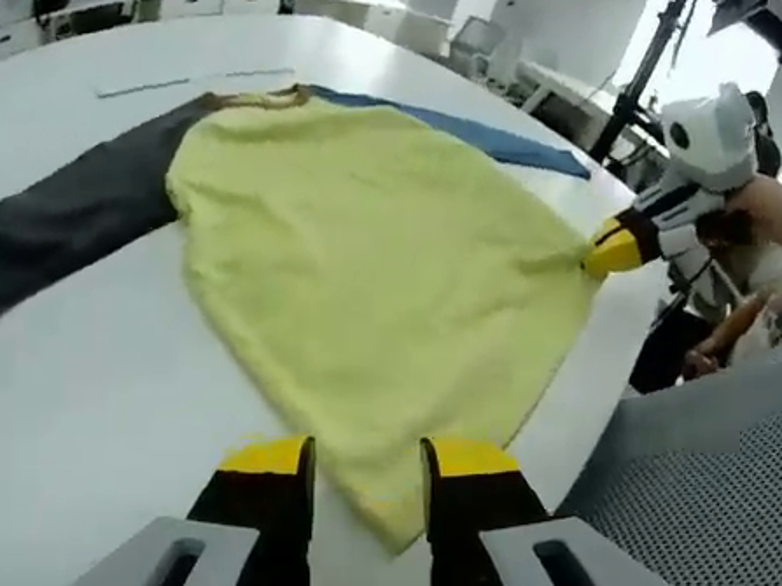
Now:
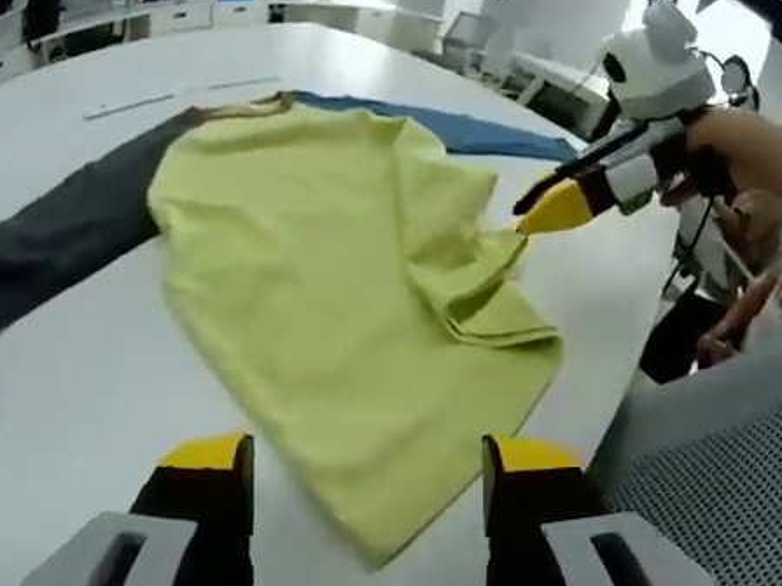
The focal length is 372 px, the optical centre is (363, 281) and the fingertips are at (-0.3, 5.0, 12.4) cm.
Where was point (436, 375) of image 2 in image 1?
[455, 374]
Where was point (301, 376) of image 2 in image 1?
[326, 368]
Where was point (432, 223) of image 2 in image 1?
[456, 227]
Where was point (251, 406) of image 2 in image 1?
[272, 395]
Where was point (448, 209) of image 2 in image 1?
[470, 215]
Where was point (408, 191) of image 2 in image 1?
[430, 194]
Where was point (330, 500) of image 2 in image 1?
[353, 486]
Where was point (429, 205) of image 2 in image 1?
[452, 210]
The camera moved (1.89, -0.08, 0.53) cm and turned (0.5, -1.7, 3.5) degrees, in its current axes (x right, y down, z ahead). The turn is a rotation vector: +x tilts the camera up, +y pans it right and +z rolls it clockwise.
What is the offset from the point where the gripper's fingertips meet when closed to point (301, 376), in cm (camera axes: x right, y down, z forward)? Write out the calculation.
In image 1: (326, 368)
Lens distortion: small
Without the rotation = (326, 368) rotated by (-0.5, 1.7, -3.5) degrees = (343, 373)
Disparity in x = 343 − 301 = 42 px
Pixels from centre = 343 − 363 = -20 px
Depth = (focal length × move right − pixels from centre × move ahead) / disparity = (372 × 1.89 − (-20) × 0.53) / 42 = (703.08 − (-10.6)) / 42 = 713.68 / 42 = 17.0 cm
Right of the camera ≈ -2.9 cm
Down from the camera ≈ 4.5 cm
Offset = (right, down, depth) − fingertips = (-2.9, 4.5, 17.0) − (-0.3, 5.0, 12.4) = (-2.6, -0.5, 4.6) cm
Would the fingertips close on that exact spot? no
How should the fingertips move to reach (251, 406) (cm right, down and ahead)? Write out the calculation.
In image 1: (272, 395)
Lens distortion: too large to triangulate
Depth ≈ 15.7 cm
Right of the camera ≈ -5.1 cm
Down from the camera ≈ 5.7 cm
Offset = (right, down, depth) − fingertips = (-5.1, 5.7, 15.7) − (-0.3, 5.0, 12.4) = (-4.8, 0.7, 3.3) cm
Would the fingertips close on that exact spot? no
